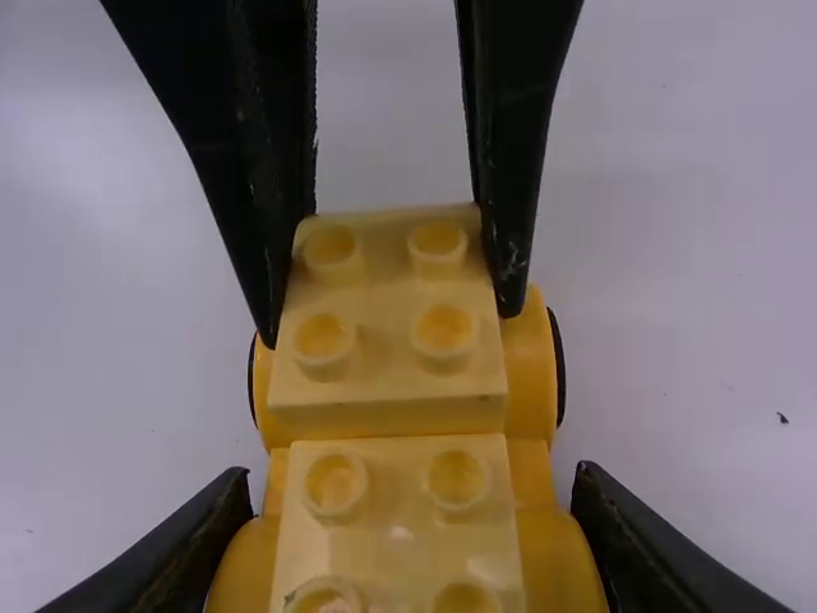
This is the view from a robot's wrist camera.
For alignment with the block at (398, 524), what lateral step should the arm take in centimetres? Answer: left: 0.2
